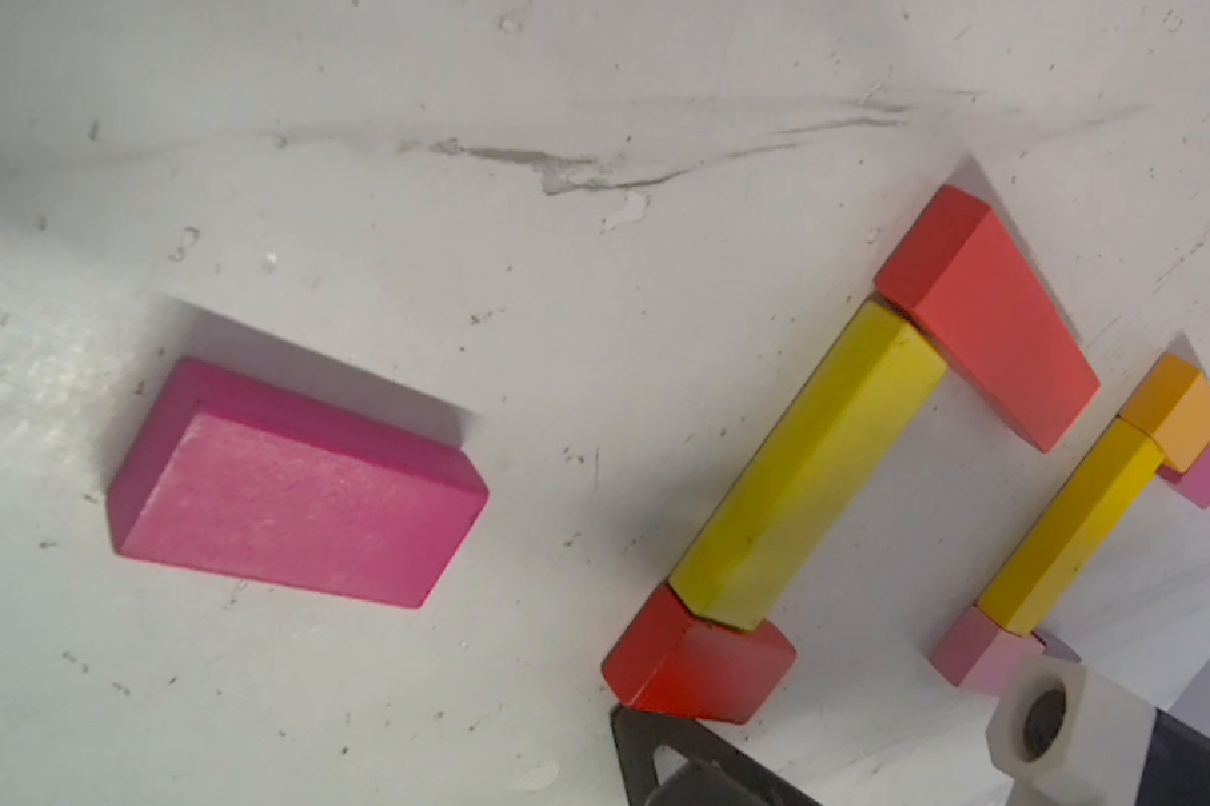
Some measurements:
Input: Please tell me the depth of the lone magenta block located at <294, 481> as seen from the camera. Tell me briefly.
Output: Roughly 5.9in.
Input: how long is the thing, the lone magenta block located at <294, 481>
Tell me briefly.
Output: Estimated 2.4in.
Input: What depth does the camera see the long yellow block located at <811, 462> at? Tell me briefly.
Output: It's about 9.1in away.
